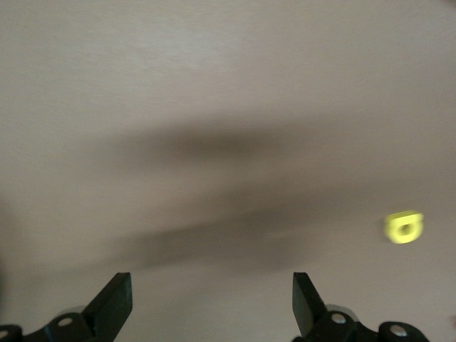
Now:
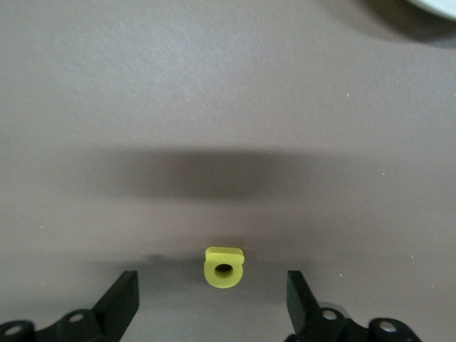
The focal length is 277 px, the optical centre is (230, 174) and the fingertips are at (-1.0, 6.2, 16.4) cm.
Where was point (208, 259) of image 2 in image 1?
[391, 224]
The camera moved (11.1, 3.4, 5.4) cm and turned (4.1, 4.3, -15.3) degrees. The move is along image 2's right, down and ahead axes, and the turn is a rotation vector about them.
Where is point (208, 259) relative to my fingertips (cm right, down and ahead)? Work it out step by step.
Match in image 1: (391, 224)
Lens distortion: small
Corrected for the turn = (391, 224) rotated by (-4.1, -4.3, 15.3) degrees = (347, 280)
Parallax in x = 347 − 208 = 139 px
Pixels from centre = 347 − 230 = 117 px
Depth = (focal length × move right − pixels from centre × move ahead) / parallax = (277 × 11.1 − 117 × 5.4) / 139 = (3074.7 − 631.8) / 139 = 2442.9 / 139 = 17.6 cm
Right of the camera = (x − centre x) × depth / focal length = (208 − 230) × 17.6 / 277 = -1.4 cm
Down from the camera = (y − centre y) × depth / focal length = (259 − 174) × 17.6 / 277 = 5.4 cm
From the fingertips = (right, down, depth) − fingertips = (-1.4, 5.4, 17.6) − (-1.0, 6.2, 16.4) = (-0.4, -0.8, 1.2) cm
If I closed now, would that point be between the fingertips? maybe
